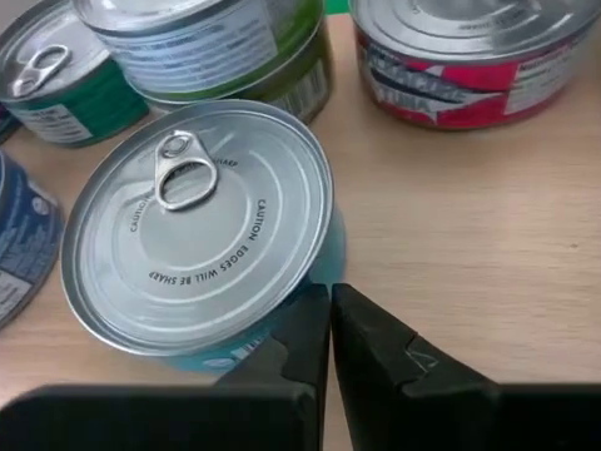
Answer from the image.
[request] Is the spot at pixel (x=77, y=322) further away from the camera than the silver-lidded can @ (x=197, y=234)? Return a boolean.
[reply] True
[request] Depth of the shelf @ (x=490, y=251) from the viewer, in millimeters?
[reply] 127 millimeters.
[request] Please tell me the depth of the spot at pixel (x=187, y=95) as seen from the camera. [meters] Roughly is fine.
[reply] 0.14 meters.
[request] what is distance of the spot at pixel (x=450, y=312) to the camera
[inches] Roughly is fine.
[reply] 5 inches.
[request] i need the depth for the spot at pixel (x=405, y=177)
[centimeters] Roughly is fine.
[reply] 15 centimeters.
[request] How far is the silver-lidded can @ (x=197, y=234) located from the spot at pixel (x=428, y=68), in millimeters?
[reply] 90 millimeters.
